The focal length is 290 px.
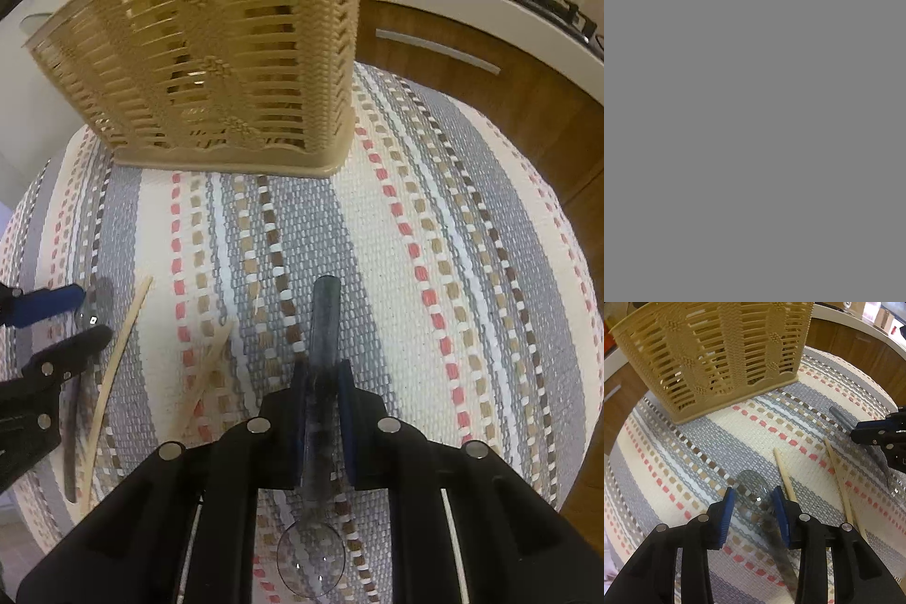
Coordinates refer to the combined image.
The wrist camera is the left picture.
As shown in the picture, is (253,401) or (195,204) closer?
(253,401)

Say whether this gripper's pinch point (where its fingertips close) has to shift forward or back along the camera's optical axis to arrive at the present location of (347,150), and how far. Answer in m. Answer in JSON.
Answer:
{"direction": "forward", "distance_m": 0.026}

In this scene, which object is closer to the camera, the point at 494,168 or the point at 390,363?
the point at 390,363

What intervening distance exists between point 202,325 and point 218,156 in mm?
99

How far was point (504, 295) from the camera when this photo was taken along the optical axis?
127mm

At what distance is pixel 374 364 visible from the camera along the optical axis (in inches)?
5.00

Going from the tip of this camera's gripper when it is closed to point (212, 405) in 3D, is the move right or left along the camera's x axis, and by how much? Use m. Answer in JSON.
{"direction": "left", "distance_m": 0.055}

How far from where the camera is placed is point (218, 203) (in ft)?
0.51

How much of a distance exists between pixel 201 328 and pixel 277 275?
0.05m

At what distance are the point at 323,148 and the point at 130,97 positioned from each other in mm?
112

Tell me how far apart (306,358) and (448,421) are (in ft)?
0.25

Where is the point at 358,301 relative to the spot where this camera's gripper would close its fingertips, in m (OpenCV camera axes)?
(0.016, -0.037, 0.006)

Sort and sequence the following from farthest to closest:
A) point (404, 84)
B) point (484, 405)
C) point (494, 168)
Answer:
point (404, 84)
point (494, 168)
point (484, 405)

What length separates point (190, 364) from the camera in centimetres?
13.5

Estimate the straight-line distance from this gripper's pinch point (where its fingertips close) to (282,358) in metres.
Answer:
0.02

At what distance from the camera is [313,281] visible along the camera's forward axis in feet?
0.46

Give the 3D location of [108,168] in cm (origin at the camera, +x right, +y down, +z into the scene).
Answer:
(-16.3, -10.9, 17.8)

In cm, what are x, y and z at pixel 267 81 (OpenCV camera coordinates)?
(-1.6, -9.3, 9.4)

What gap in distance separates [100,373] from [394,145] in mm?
230

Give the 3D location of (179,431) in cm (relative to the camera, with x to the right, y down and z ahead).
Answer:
(-6.4, 6.6, 12.6)

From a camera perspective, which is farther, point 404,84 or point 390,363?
point 404,84

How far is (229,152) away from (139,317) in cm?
10.7

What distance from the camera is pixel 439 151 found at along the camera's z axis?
0.500 feet

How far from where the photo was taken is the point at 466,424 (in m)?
0.12

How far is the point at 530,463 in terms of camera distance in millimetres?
103

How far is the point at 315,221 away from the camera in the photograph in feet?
0.48

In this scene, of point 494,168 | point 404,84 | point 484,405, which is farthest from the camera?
point 404,84
